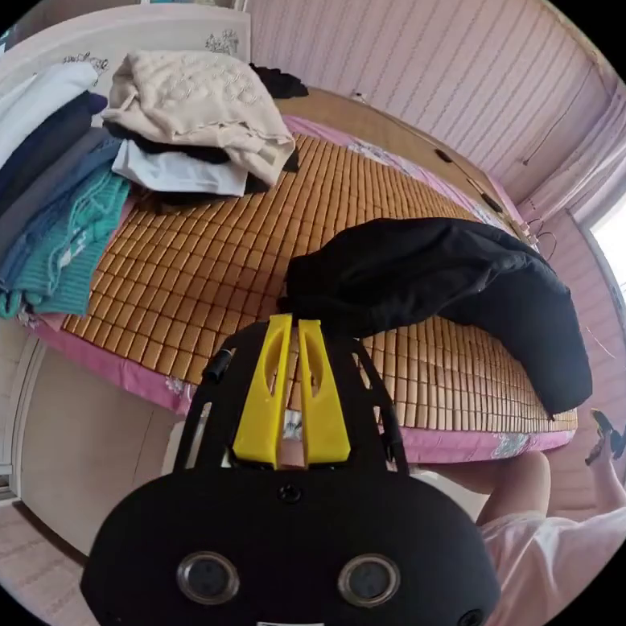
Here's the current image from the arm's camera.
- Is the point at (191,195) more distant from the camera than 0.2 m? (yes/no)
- yes
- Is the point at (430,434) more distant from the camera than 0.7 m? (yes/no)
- no
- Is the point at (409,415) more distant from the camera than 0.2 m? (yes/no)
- yes
